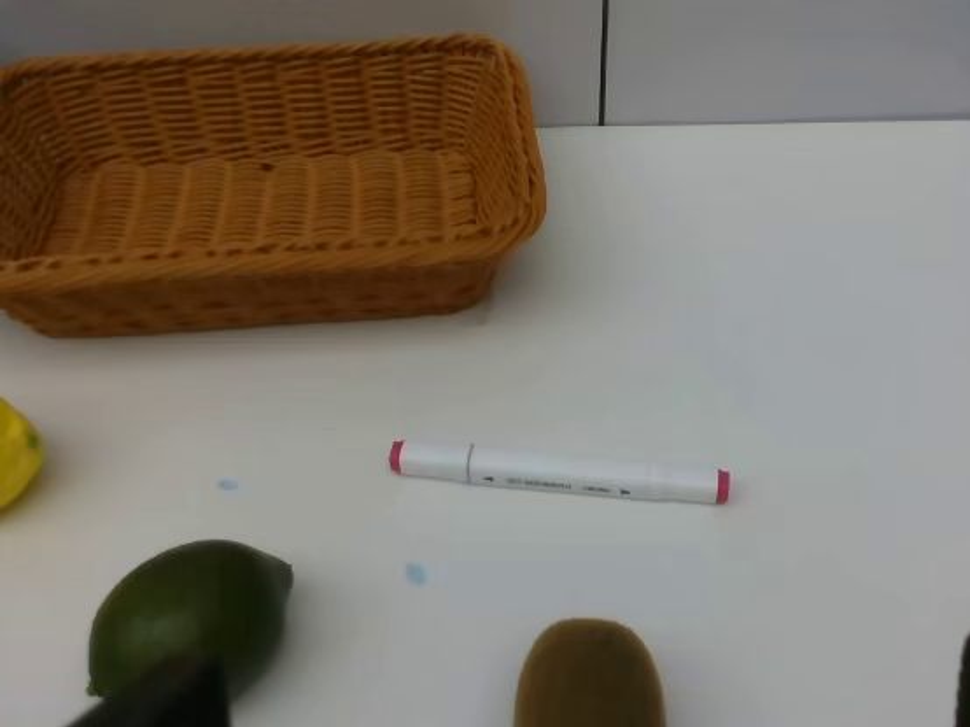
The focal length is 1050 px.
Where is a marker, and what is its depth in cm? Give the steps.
Pixel: (555, 473)
Edges: (387, 457), (731, 491)
Apparent span = √((731 − 387)² + (491 − 457)²) = 346 px
Actual span ≈ 15.5 cm
Distance = focal length × actual span / apparent span = 1050 × 15.5 / 346 = 47.0 cm
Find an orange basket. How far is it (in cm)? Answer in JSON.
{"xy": [261, 184], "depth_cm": 62.1}
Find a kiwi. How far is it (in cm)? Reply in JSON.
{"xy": [590, 724], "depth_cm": 35.8}
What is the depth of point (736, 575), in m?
0.449
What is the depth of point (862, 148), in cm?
66.3
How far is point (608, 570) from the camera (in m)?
0.450
